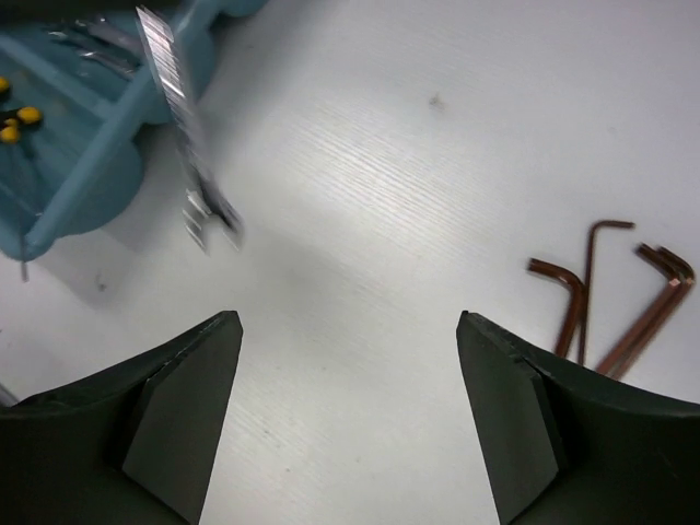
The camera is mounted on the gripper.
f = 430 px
Operator: Depth estimate for pixel x=696, y=112, please. Give it in cm. A rough figure will do. Format: JSON
Robot: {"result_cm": 33}
Operator: Pixel x=130, y=34 and pixel x=505, y=207: which one is nearer to the camera? Format: JSON
Robot: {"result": "pixel x=505, y=207"}
Operator: Determine the distance from pixel x=238, y=298 to pixel x=371, y=275. Give it in cm. A rough figure will do. Format: JSON
Robot: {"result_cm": 12}
Operator: Can you measure pixel x=696, y=112 to pixel x=505, y=207 (cm)? A rough figure will do. Format: JSON
Robot: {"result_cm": 16}
Operator: How far does the camera sit from pixel x=247, y=89 (cm)? A rough figure will do. Format: JSON
Robot: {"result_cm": 41}
